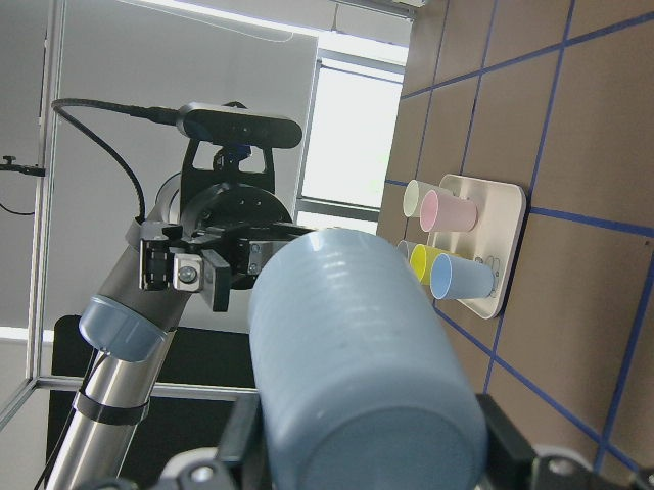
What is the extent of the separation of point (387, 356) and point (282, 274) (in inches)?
2.16

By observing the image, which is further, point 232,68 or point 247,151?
point 232,68

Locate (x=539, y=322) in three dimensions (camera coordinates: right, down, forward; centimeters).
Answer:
(28.8, 11.2, 65.9)

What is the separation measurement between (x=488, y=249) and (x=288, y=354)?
734 millimetres

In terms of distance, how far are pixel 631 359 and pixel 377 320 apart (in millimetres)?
500

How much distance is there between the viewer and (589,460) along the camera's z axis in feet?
1.77

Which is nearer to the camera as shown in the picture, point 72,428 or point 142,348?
point 142,348

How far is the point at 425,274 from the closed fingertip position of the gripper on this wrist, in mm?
718

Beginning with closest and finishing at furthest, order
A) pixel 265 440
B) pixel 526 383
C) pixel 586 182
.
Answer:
pixel 265 440, pixel 586 182, pixel 526 383

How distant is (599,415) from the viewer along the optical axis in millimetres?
536

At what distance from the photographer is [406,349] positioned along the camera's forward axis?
11.5 cm

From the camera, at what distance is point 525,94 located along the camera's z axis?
758 millimetres

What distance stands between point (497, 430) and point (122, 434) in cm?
48.5

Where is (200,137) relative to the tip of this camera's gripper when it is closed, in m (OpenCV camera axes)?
(-0.099, -0.130, 0.157)

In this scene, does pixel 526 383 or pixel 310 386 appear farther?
pixel 526 383

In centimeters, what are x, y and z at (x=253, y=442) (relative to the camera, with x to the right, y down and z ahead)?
(-2.2, 5.6, 13.2)

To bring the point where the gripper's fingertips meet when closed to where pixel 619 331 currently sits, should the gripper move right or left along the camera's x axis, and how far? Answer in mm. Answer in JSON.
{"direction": "right", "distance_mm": 308}

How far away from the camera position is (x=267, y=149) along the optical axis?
0.34 meters

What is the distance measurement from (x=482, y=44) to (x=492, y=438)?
0.94 m

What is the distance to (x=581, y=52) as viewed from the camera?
0.64 m

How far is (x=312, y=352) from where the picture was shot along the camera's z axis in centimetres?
11.8

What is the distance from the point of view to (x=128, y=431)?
50.6 centimetres

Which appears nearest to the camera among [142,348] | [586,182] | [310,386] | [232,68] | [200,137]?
[310,386]

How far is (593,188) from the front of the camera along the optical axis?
1.932 ft

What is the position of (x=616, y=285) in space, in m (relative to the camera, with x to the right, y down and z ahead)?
(0.322, 0.049, 0.534)

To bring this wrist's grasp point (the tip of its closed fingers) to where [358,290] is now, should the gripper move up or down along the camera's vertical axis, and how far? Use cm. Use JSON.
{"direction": "up", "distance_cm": 4.6}

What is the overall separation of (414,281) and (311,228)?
144mm
